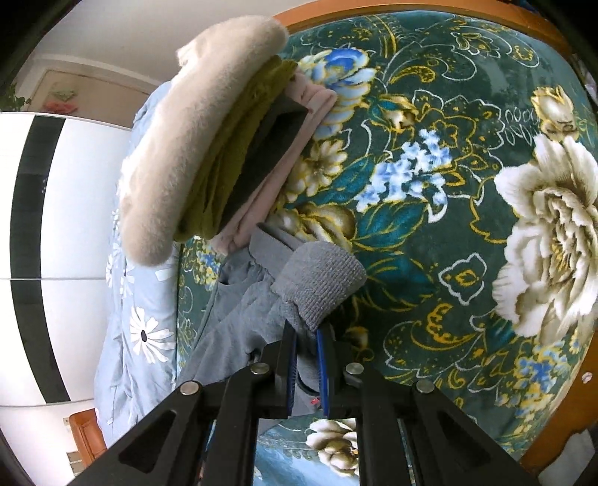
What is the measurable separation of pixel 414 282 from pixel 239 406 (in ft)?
0.735

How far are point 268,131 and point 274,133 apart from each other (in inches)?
0.55

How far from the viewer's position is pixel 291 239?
0.304 m

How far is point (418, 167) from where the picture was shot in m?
0.223

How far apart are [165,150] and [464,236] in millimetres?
321

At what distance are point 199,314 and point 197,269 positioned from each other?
98 millimetres

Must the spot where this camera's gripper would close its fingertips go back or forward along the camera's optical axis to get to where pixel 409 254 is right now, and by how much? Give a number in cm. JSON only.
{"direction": "forward", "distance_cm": 10.7}

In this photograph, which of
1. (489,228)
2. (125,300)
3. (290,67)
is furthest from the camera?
(125,300)

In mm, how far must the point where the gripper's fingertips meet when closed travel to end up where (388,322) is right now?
156

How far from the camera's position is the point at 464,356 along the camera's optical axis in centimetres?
19.3

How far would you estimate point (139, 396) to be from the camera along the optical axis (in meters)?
0.601

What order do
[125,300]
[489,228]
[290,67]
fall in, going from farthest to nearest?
[125,300], [290,67], [489,228]

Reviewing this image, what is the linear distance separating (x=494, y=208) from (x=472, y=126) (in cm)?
10.0

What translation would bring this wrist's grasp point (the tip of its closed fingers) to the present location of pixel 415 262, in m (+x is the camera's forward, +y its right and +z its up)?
(0.102, 0.122, 0.037)

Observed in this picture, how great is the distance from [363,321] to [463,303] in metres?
0.121

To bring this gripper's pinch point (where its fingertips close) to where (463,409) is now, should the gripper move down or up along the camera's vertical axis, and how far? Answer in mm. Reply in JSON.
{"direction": "down", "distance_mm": 142}

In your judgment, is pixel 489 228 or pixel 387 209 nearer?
pixel 489 228

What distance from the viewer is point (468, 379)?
18.7 centimetres

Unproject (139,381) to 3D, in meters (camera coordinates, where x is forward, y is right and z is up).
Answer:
(0.575, -0.573, -0.418)

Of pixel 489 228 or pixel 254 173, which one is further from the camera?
pixel 254 173

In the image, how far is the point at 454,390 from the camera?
0.195 metres

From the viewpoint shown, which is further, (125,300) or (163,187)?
(125,300)

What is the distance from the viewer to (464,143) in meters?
0.186

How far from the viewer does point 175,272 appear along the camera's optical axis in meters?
0.493

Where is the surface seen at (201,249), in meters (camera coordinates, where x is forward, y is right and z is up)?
(0.448, -0.212, 0.028)

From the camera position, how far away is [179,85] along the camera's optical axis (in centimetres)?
17.6

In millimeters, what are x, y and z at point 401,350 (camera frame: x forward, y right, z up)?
(236, 114, -103)
